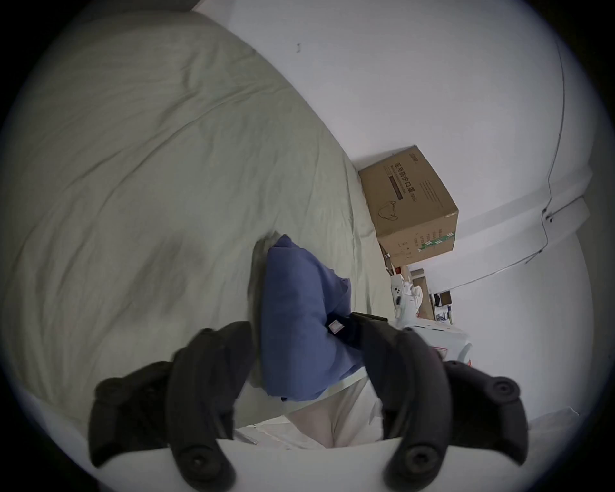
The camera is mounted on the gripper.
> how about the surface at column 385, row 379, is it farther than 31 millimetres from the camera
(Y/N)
Y
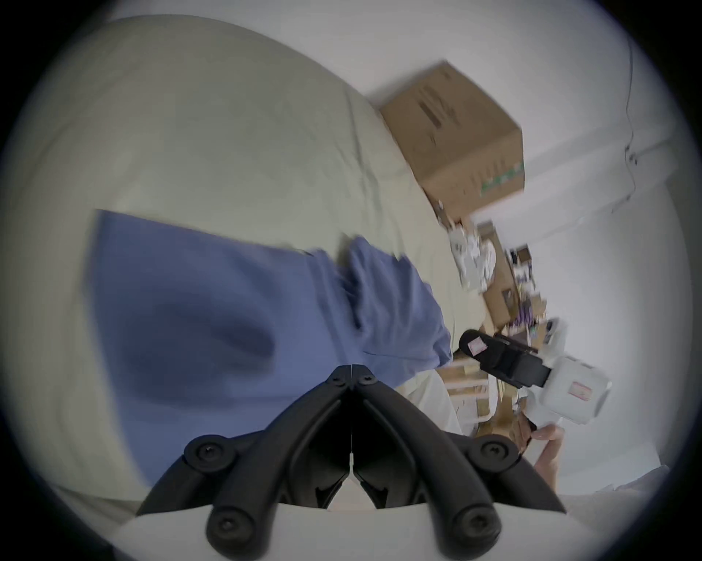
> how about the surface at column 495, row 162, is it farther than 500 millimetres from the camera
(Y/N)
Y
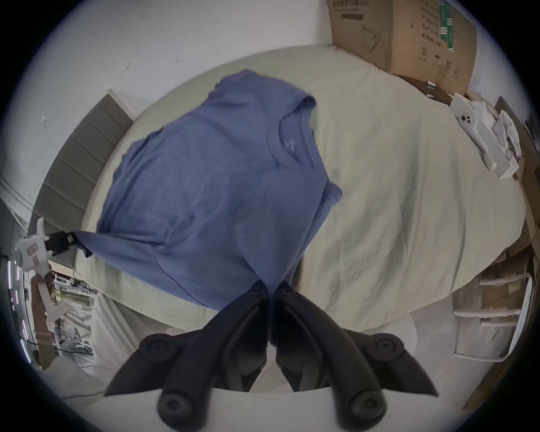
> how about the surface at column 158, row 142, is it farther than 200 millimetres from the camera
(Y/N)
Y
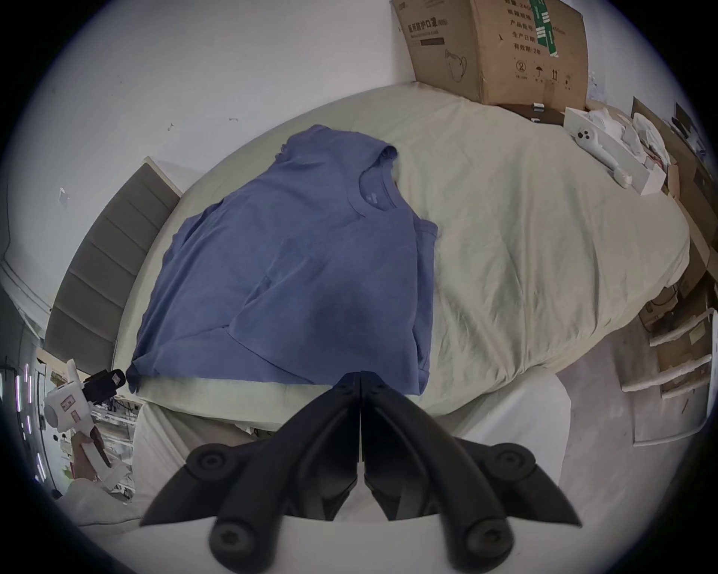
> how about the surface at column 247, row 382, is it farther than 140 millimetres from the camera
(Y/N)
Y
